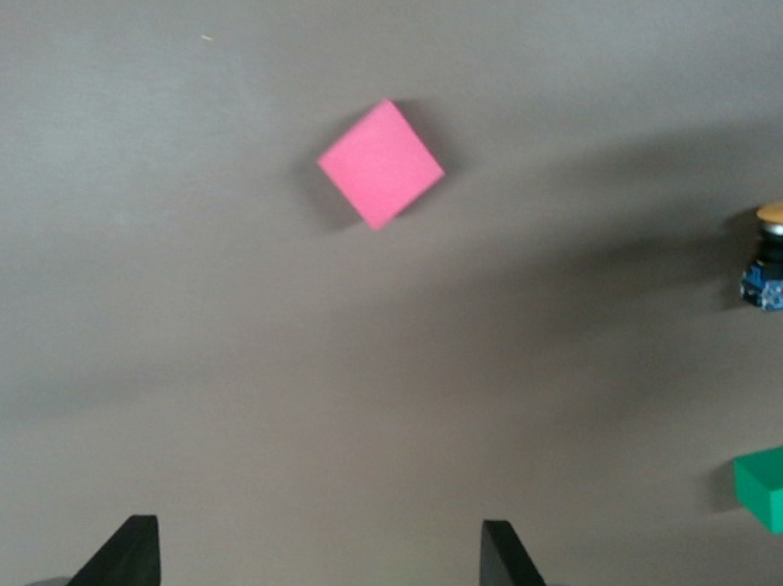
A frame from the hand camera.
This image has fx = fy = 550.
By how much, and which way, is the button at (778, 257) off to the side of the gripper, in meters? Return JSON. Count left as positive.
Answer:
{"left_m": -0.330}
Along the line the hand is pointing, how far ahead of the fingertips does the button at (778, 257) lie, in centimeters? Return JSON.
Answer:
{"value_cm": 25.7}
